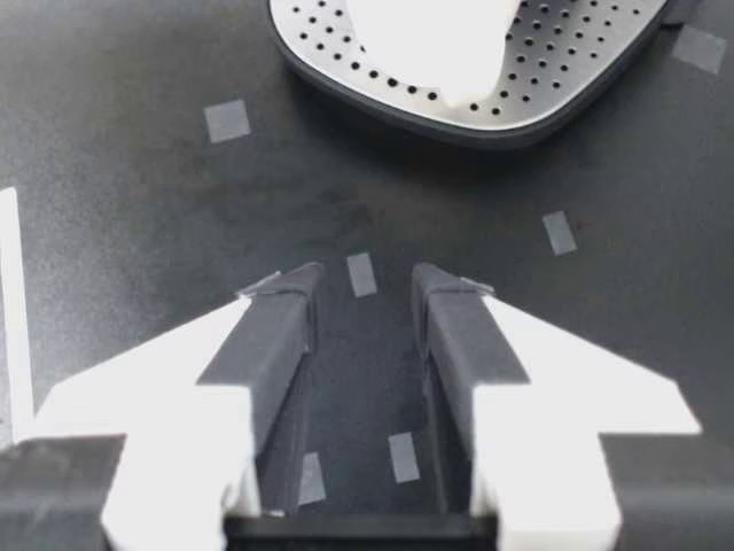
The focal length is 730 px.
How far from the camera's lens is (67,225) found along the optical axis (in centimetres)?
33.6

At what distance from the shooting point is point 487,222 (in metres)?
0.33

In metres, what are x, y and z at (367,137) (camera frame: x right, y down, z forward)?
(0.002, -0.070, 0.343)

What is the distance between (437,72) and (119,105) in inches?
6.20

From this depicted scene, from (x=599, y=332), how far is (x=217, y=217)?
0.18 meters

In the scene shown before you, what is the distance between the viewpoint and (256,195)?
0.34 metres

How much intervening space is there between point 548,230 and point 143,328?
184mm

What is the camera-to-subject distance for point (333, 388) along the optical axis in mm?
311

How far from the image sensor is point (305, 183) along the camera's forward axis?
0.34 metres

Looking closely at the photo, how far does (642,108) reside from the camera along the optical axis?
0.34 m

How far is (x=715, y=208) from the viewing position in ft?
1.07

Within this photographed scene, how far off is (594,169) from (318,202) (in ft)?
0.42

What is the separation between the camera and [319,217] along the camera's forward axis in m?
0.33

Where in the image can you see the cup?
[442, 47]

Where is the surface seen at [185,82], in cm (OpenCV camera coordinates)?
(-8.7, -9.9, 35.5)
